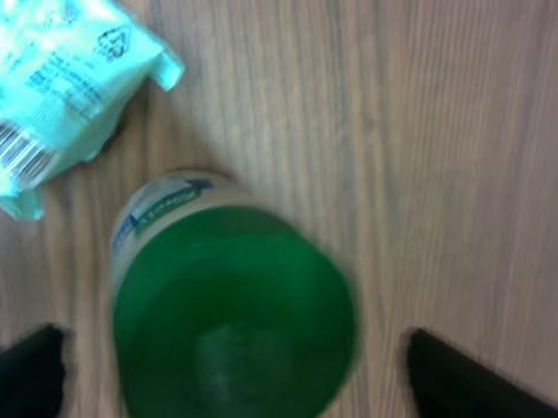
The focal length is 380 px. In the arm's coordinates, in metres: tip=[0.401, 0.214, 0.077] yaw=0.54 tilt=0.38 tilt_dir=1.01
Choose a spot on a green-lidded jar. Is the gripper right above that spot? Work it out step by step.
Green-lidded jar: at (236, 319)
Where the gripper would land: (243, 345)
Gap right in the picture: about -0.003 m
Gap up in the picture: about 0.010 m
Picture right, in the arm's axes = (cos(yaw), sin(yaw)) = (cos(0.54), sin(0.54)) = (0.858, 0.514)
Picture up, in the arm's axes = (-sin(yaw), cos(yaw)) = (-0.514, 0.858)
Move = gap right * picture right + gap up * picture up = -0.003 * (0.858, 0.514) + 0.010 * (-0.514, 0.858) = (-0.008, 0.007) m
Goal = tip + move = (0.401, 0.214) + (-0.008, 0.007) = (0.393, 0.221) m
Distance to move = sqrt((-0.008)^2 + 0.007^2) = 0.011 m
Lined up (within 0.02 m)? 0.011 < 0.02, so yes
